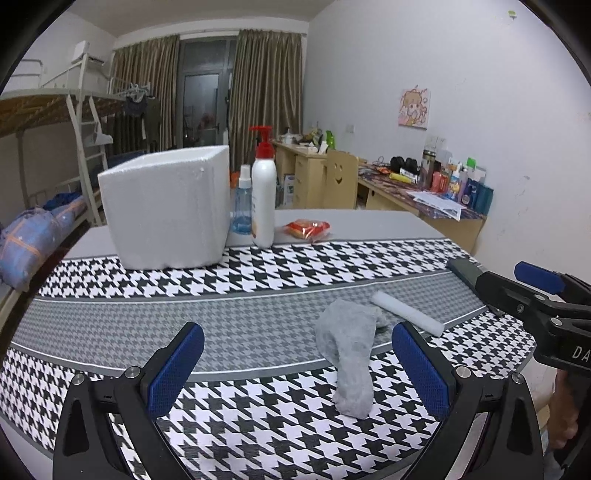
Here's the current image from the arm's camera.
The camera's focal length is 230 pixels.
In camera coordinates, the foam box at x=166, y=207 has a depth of 255 millimeters.
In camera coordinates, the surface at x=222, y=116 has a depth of 3089 millimeters.
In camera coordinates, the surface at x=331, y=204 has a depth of 1342 millimeters.
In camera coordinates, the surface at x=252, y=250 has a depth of 376 millimeters.
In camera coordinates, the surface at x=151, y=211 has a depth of 253 millimeters.
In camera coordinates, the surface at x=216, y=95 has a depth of 2874 millimeters.
